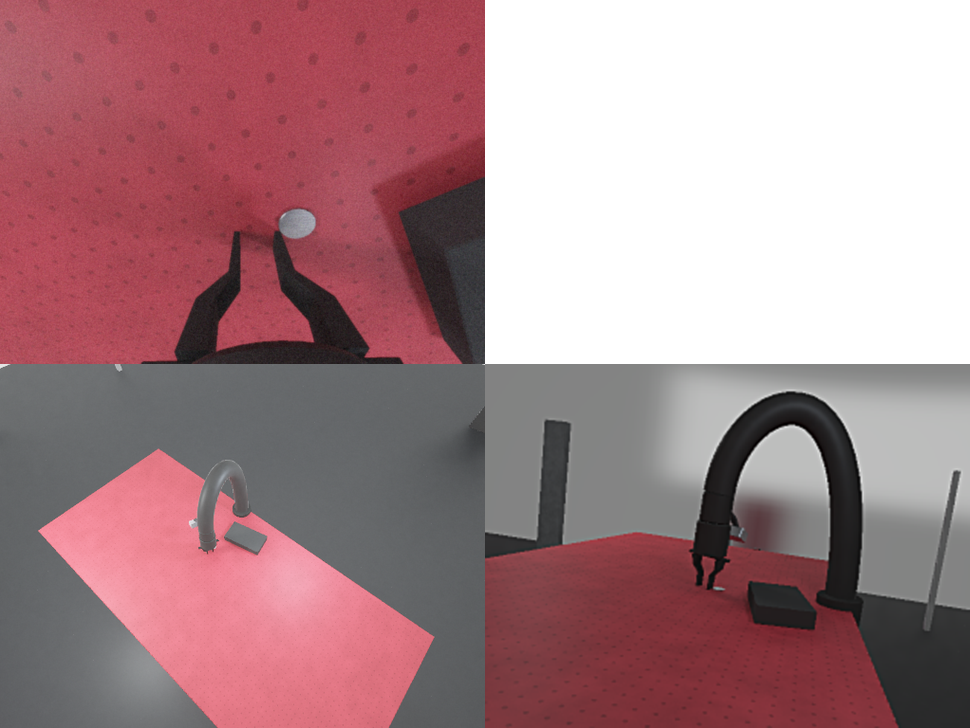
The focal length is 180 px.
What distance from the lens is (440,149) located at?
9.3 centimetres

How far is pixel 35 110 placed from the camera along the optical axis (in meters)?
0.09

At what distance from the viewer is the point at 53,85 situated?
86mm

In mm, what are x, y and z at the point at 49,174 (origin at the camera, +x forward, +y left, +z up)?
(107, 113, 4)

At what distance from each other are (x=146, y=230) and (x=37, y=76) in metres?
0.10

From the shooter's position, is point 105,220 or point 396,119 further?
point 105,220

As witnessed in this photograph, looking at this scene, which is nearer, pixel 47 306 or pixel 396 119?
pixel 396 119

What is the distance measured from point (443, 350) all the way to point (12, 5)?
0.39 meters

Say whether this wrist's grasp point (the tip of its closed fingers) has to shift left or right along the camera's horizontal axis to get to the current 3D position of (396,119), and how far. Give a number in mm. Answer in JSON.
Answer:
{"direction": "right", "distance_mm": 64}

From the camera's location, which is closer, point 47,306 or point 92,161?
point 92,161

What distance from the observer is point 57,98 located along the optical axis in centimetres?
8.8

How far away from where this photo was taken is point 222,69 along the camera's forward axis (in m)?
0.08

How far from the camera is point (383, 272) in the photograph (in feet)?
0.44

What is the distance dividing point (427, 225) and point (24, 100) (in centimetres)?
21.2

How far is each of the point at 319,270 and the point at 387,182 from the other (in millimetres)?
77

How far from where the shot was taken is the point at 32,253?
0.14m

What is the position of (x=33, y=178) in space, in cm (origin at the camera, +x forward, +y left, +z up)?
(10.8, 12.4, 0.2)

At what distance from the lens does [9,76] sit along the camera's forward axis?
8.5cm

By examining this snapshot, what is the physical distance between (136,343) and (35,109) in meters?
0.23

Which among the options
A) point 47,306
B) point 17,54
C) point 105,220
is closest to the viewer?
point 17,54

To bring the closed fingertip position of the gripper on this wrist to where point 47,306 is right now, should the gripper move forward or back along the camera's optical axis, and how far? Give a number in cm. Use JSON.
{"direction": "forward", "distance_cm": 4.5}

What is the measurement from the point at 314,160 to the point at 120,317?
220mm

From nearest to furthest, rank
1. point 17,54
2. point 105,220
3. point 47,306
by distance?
point 17,54
point 105,220
point 47,306

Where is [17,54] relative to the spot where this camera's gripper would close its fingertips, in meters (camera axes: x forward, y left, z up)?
(-0.042, 0.109, 0.096)

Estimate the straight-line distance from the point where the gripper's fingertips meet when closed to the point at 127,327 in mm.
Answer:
169

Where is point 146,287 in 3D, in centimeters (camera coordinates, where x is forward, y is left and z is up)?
(15.1, 7.9, -8.7)

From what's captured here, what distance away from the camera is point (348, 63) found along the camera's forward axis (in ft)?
0.26
